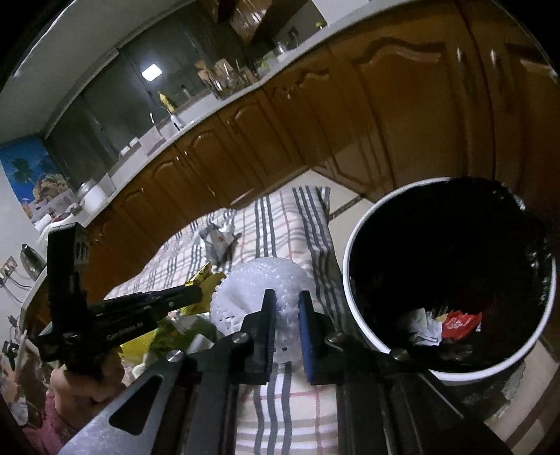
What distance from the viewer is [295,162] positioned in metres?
1.554

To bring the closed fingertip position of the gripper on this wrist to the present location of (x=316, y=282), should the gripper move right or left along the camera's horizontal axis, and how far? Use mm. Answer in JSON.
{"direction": "right", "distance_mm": 30}

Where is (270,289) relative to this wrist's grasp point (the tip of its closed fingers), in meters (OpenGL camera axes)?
(-0.009, 0.008, 0.004)

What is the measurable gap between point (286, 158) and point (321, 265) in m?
1.435

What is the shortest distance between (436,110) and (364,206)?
715mm

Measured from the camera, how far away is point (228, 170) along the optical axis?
143.5cm

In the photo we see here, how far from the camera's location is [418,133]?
423 millimetres

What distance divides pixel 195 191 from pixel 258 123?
65.7 centimetres

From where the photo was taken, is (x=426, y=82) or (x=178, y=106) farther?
(x=178, y=106)

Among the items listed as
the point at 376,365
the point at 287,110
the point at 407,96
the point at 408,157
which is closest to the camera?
the point at 376,365

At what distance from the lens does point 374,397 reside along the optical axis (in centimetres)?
4.9

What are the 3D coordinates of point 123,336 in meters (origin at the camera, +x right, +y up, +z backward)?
(-0.112, -0.066, -0.108)

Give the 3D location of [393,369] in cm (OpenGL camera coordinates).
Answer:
(3.9, -4.6, -6.0)

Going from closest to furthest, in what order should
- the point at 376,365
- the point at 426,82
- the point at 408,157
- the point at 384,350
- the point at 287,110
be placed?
the point at 376,365 → the point at 384,350 → the point at 426,82 → the point at 408,157 → the point at 287,110

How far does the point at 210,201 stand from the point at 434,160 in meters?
1.419

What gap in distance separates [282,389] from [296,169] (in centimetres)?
159.1

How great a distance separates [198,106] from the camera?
1.521 meters

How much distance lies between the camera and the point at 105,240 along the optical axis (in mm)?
1061

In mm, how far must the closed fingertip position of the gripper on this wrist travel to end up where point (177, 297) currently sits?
114

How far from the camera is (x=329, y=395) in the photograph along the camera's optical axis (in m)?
0.120

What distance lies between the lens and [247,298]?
14.2 centimetres

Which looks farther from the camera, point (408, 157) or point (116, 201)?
point (116, 201)

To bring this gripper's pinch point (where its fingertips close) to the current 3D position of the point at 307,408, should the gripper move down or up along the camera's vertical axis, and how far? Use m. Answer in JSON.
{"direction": "down", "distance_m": 0.086}

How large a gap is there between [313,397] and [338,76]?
30.69 inches

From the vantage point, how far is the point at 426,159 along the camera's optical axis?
18.17 inches

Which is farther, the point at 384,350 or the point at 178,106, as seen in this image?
the point at 178,106

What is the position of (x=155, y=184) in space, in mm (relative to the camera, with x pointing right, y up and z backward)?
(-922, 405, -1309)
